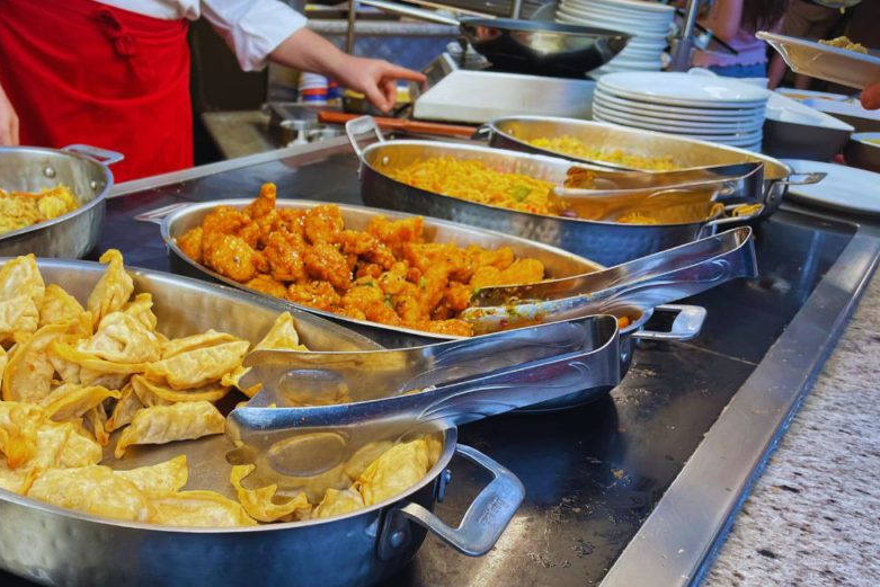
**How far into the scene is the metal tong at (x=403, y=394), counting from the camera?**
65.6cm, roughly.

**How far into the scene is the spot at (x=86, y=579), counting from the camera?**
58.5cm, roughly.

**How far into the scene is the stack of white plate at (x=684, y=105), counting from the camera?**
146.7cm, roughly.

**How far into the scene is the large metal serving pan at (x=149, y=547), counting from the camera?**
56.1cm, roughly.

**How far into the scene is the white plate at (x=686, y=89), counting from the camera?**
151.3cm, roughly.

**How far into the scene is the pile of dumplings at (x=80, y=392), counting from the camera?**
72.8cm, roughly.

